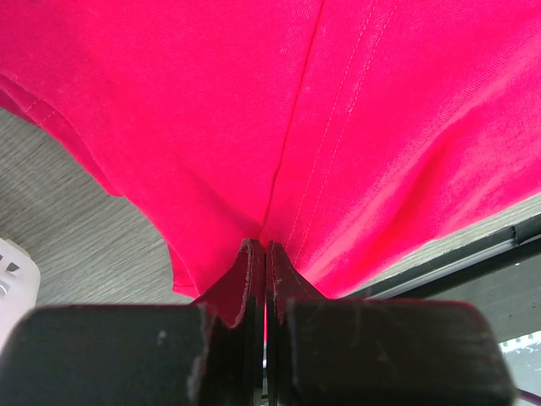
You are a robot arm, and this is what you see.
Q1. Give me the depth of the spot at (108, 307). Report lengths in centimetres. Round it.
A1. Roughly 3 centimetres.

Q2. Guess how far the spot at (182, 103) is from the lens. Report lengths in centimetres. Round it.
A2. I'd estimate 15 centimetres.

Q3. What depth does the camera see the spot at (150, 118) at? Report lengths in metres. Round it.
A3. The spot at (150, 118) sits about 0.15 metres away.

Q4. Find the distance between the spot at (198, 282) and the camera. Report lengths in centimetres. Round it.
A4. It's roughly 19 centimetres from the lens.

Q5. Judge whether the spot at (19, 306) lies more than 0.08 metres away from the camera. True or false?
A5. true

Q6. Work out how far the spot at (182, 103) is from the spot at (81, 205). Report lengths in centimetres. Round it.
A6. About 9 centimetres.

